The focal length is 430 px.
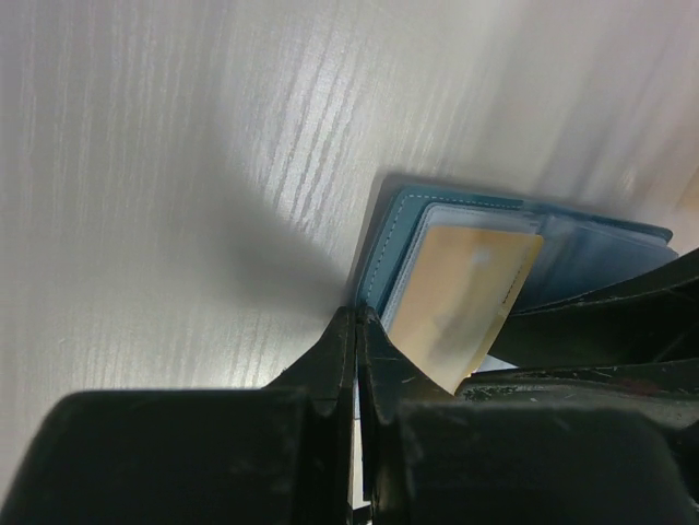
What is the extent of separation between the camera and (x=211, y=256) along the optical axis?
11.8 centimetres

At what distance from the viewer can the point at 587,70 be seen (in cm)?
14.8

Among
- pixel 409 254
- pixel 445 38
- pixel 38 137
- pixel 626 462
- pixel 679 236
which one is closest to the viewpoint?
pixel 626 462

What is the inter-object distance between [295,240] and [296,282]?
1.5cm

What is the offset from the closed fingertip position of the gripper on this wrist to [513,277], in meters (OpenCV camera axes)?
(0.061, -0.014, 0.017)

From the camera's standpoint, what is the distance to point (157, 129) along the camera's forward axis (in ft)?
0.318

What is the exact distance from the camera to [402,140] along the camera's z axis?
128 mm

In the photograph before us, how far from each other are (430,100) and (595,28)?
67 millimetres

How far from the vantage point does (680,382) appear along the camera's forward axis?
0.397 feet

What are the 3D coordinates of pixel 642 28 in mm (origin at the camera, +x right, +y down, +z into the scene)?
(102, -83, 150)

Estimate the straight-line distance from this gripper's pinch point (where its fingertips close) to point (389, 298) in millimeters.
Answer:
13

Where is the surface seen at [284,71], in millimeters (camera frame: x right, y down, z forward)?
(-17, -46, 103)

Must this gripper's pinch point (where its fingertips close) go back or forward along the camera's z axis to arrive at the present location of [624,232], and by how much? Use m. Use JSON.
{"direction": "forward", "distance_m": 0.048}

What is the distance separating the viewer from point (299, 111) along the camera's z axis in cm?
11.0

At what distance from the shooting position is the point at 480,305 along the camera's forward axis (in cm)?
16.9

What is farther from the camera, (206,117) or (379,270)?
(379,270)

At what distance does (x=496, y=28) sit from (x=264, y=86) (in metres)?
0.071

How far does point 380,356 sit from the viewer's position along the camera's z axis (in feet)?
0.322

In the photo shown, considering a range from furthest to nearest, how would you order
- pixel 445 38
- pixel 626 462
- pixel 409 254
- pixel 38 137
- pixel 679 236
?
pixel 679 236
pixel 409 254
pixel 445 38
pixel 38 137
pixel 626 462

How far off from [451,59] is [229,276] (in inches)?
3.52

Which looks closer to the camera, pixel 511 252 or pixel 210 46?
pixel 210 46

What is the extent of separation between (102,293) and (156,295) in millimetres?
13

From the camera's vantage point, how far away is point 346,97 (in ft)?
0.372

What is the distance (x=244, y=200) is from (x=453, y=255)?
7.6 cm

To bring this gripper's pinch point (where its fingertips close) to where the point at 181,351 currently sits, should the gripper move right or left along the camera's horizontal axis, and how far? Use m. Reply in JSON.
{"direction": "left", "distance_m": 0.054}

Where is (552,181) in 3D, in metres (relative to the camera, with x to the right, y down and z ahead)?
(0.078, -0.032, 0.168)

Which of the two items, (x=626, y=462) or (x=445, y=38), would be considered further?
(x=445, y=38)
